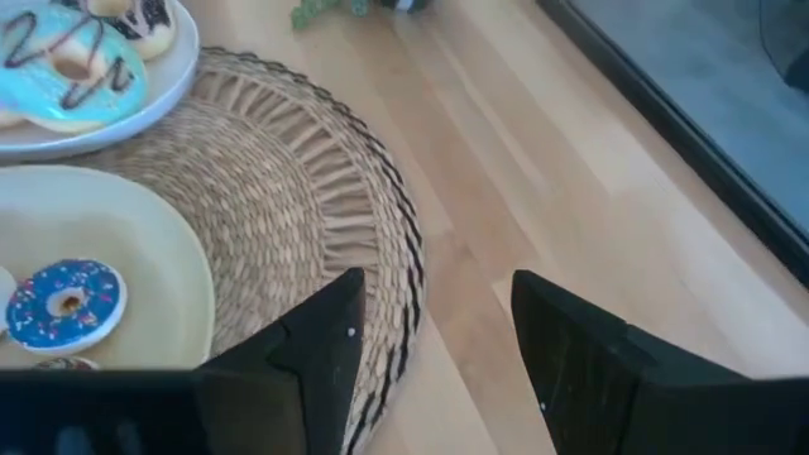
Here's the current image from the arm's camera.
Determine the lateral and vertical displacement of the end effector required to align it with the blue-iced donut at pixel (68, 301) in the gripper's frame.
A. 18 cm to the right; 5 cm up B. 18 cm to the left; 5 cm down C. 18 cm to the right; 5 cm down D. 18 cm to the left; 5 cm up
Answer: B
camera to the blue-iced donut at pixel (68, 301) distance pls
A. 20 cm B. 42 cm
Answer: A
